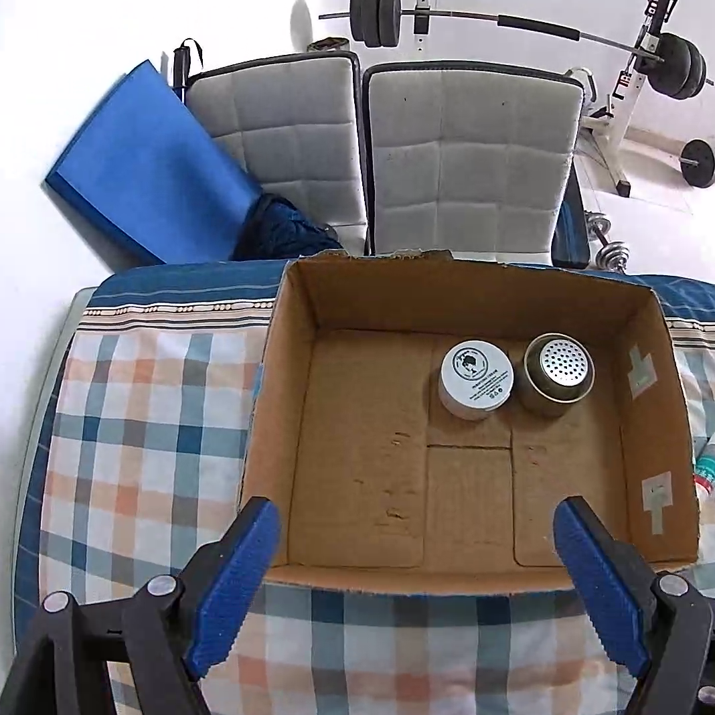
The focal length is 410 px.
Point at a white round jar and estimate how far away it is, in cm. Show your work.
Pixel: (474, 379)
Edges: (468, 419), (483, 341)
Size in the image = √((483 - 468)² + (419 - 341)²) = 79 px
Physical size ≈ 7.5 cm
Distance = focal length · physical size / size in the image = 410 · 7.5 / 79 = 38.9 cm
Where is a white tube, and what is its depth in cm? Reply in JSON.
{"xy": [713, 460], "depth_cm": 35.9}
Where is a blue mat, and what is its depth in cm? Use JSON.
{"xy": [144, 161], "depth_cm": 51.6}
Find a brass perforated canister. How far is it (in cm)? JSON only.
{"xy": [558, 373], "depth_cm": 35.1}
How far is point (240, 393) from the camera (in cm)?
40.0
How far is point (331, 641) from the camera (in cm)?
31.2
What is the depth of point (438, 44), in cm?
142.2
